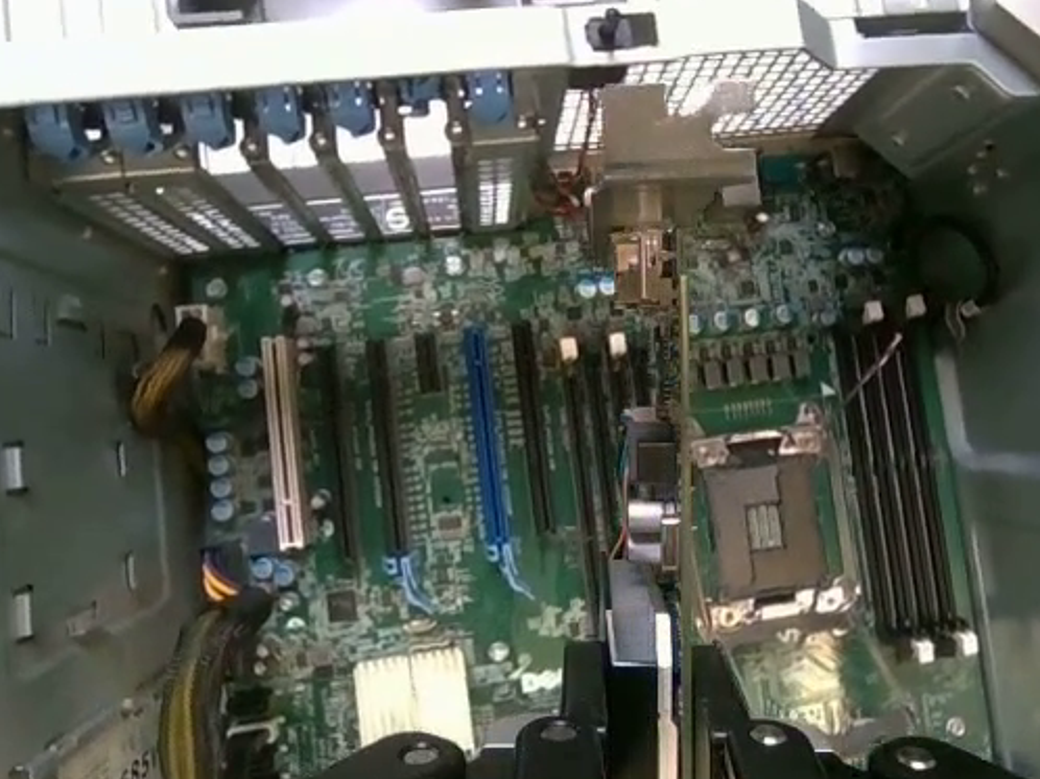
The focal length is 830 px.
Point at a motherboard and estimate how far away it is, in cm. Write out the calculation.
Location: (416, 406)
Edges: (206, 550), (944, 446)
Apparent span = √((944 - 206)² + (550 - 446)²) = 745 px
True span ≈ 31.7 cm
Depth = focal length × true span / apparent span = 830 × 31.7 / 745 = 35.3 cm
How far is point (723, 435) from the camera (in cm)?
36.0
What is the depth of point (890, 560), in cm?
36.3
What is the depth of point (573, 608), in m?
0.346
